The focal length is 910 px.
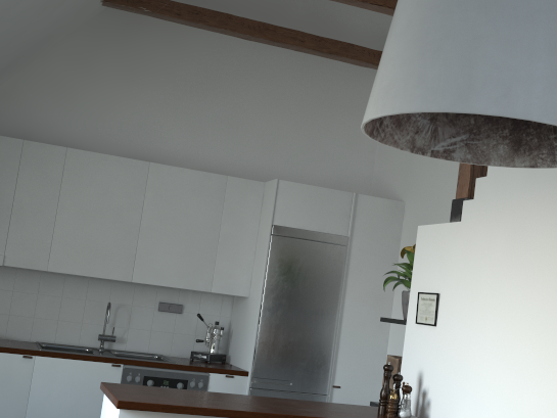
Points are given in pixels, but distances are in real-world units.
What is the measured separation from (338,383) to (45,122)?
3.02 m

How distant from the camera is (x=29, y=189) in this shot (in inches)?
261

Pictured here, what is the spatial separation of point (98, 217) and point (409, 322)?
263cm

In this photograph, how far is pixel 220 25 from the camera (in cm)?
712

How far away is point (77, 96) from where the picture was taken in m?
7.21

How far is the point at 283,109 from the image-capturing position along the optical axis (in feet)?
25.2

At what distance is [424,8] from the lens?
7.67 ft

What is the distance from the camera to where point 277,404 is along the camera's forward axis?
4.76 meters

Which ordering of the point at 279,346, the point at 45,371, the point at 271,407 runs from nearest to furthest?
the point at 271,407 → the point at 45,371 → the point at 279,346

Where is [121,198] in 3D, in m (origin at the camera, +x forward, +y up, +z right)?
(6.80, 0.07, -1.16)

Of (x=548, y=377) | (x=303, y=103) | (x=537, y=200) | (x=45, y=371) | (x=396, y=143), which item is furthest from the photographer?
(x=303, y=103)

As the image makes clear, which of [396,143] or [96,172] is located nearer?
[396,143]

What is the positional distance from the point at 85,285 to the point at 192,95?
174 cm

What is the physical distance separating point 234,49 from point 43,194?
2.04 meters

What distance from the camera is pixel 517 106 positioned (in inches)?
85.0

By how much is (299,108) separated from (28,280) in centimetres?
260

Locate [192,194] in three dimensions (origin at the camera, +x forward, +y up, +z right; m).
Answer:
(6.95, 0.11, -0.65)

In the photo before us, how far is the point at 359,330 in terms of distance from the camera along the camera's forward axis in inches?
274

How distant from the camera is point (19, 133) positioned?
7074 mm

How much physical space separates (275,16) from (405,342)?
3.53 m

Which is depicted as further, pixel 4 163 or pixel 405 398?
pixel 4 163

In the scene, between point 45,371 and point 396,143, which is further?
point 45,371

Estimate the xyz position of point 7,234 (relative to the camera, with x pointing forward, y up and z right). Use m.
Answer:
(6.56, -0.18, -1.90)
